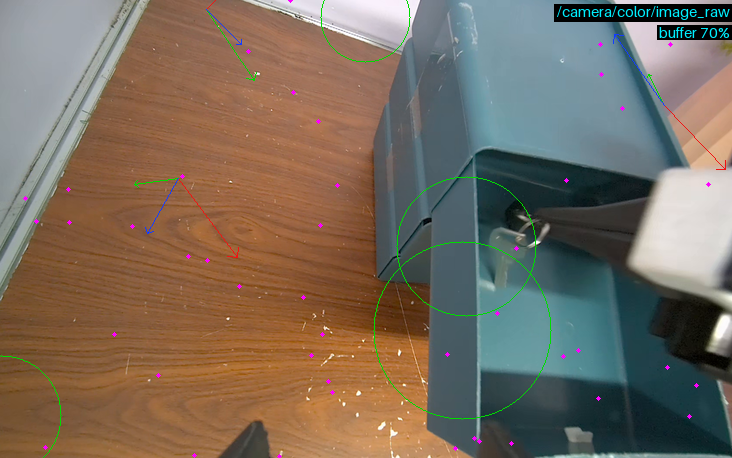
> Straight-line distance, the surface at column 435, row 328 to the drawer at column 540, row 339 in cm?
10.3 cm
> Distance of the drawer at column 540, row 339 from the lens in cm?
21.7 cm
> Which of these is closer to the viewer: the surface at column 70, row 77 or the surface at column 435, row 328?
the surface at column 435, row 328
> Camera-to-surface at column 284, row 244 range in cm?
35.5 cm
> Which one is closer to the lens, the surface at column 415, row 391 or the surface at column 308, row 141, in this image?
the surface at column 415, row 391
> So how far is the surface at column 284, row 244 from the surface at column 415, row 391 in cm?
22.1 cm
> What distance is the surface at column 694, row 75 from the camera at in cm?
54.6 cm
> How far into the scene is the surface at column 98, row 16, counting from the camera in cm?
42.0 cm
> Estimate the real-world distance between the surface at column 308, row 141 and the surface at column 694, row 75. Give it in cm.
70.0 cm
